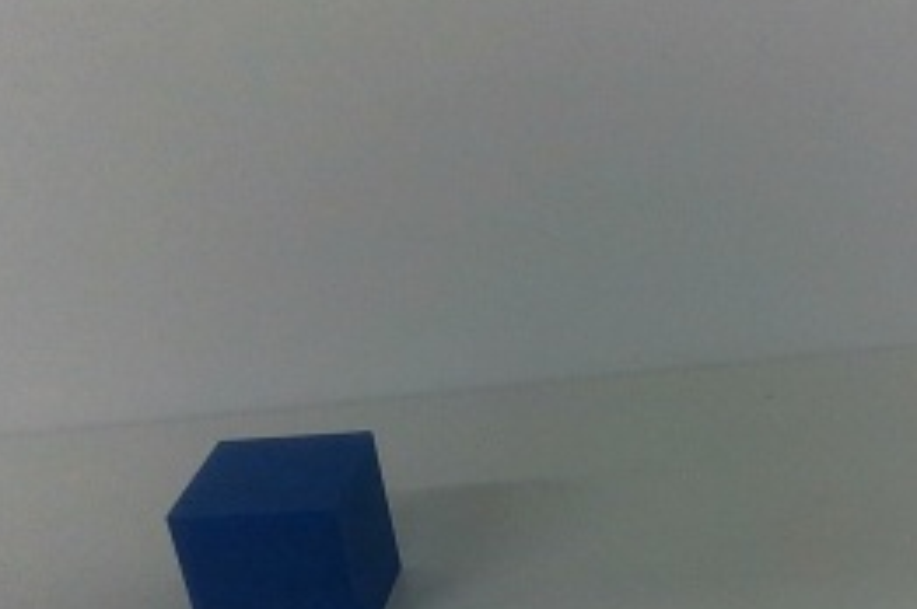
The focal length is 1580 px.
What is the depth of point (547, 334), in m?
0.663
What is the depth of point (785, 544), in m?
0.525
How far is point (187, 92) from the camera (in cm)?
61.3
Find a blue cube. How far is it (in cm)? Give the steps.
Position in the image: (281, 526)
Opposite edges: (178, 554), (394, 537)
Size in pixels = √((394 - 178)² + (554 - 537)²) = 217 px
Physical size ≈ 6.9 cm
Distance = focal length · physical size / size in pixels = 1580 · 6.9 / 217 = 50.2 cm
